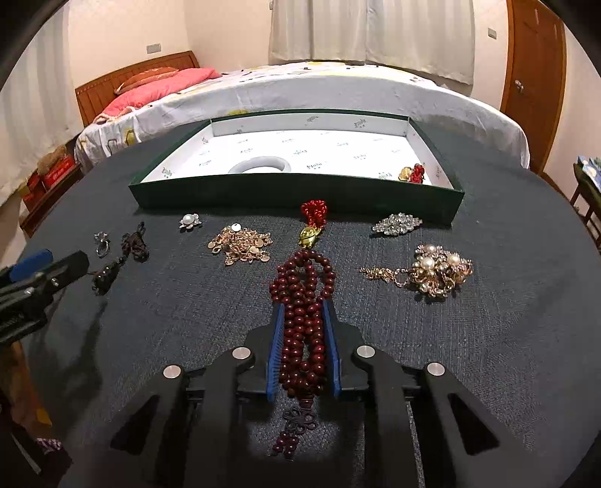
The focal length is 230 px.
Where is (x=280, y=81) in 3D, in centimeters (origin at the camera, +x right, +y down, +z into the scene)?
(-6.1, -44.9, 48.2)

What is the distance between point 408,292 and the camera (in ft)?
0.437

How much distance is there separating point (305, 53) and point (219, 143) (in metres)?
1.765

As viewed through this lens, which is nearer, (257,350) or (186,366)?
(257,350)

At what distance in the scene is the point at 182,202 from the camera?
201mm

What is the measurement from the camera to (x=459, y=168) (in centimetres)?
24.2

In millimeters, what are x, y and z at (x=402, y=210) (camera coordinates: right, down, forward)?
(78, -33, 170)

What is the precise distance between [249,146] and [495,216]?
1.048 ft

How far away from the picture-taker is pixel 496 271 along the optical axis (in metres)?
0.135

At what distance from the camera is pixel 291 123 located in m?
0.319

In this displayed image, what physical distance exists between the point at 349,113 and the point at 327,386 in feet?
1.121

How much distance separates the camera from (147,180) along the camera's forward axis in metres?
0.220

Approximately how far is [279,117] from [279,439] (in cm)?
38.0

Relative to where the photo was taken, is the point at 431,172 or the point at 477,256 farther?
the point at 431,172

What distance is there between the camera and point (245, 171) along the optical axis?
0.242m

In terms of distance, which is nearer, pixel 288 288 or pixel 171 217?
pixel 288 288

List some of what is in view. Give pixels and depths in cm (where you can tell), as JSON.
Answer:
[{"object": "sparkly clear brooch", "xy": [396, 224]}, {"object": "red knot", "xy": [312, 225], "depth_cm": 17.0}, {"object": "dark cord pendant", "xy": [113, 270]}, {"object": "small pearl brooch", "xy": [191, 220], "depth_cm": 18.5}, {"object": "dark red bead string", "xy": [302, 300]}, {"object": "dark table", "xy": [507, 338]}]

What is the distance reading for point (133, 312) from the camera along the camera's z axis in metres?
0.132
